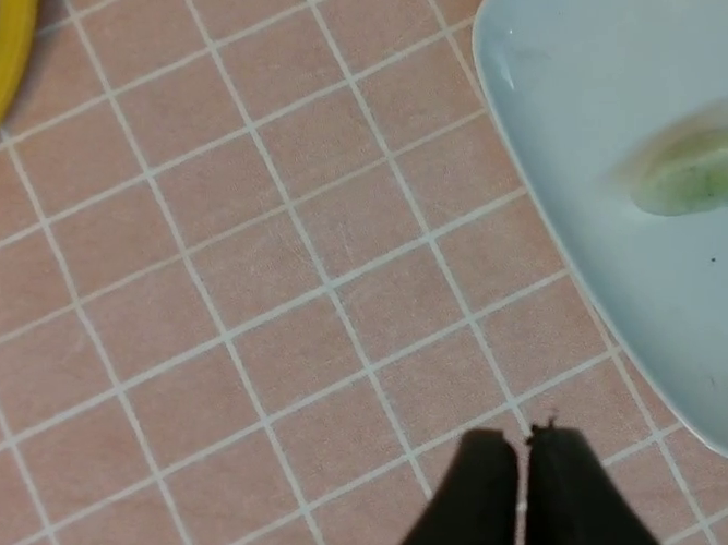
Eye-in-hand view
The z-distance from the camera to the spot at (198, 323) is 426 mm.
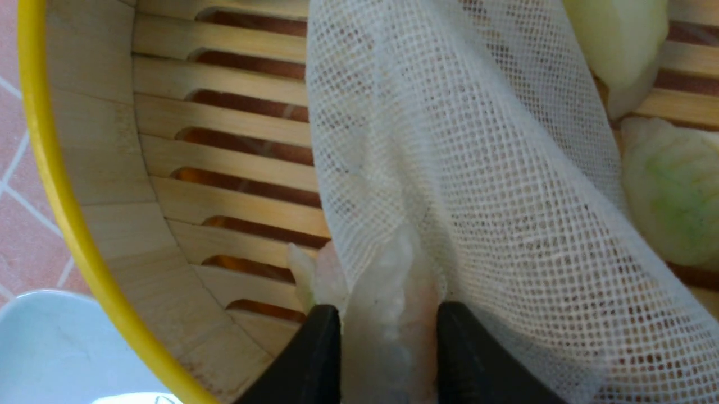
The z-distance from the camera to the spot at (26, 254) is 222 mm.
